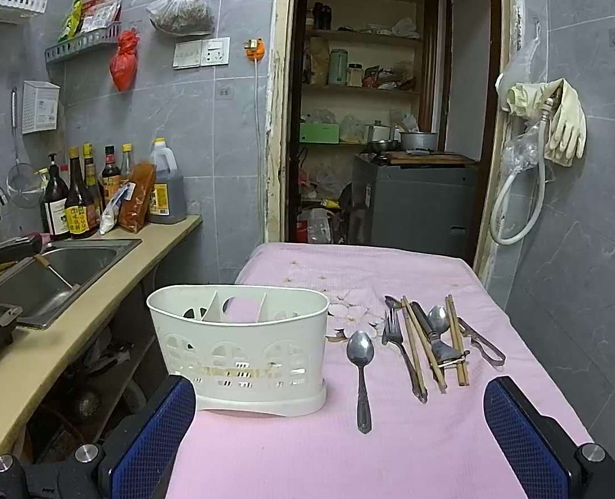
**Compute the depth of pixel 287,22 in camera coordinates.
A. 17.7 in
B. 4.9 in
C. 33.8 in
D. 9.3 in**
C

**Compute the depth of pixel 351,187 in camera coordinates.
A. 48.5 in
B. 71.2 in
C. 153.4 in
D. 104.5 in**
B

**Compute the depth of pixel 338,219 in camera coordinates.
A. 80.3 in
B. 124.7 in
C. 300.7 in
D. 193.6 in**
A

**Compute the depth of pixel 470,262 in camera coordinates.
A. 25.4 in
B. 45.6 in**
B

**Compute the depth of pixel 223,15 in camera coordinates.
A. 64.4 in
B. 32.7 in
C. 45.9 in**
B

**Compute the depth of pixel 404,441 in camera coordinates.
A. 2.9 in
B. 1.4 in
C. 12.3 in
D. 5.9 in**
C

